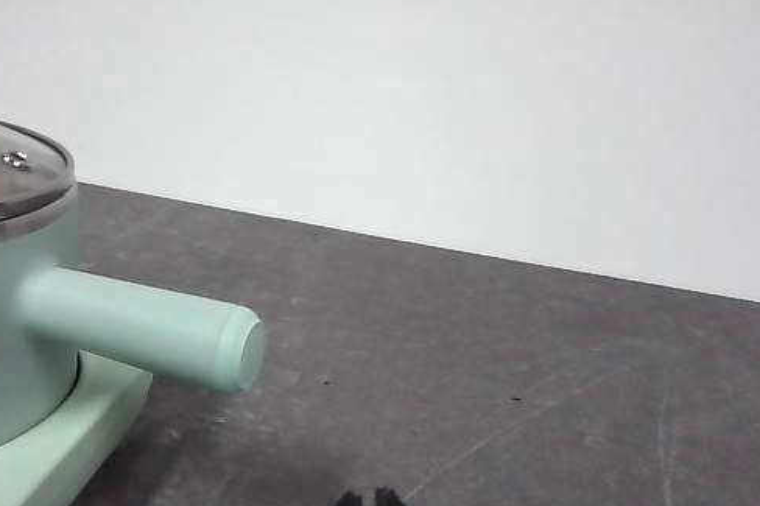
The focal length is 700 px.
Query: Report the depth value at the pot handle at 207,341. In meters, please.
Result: 0.233
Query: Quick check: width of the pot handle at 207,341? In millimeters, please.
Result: 28
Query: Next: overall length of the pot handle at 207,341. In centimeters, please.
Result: 8.6
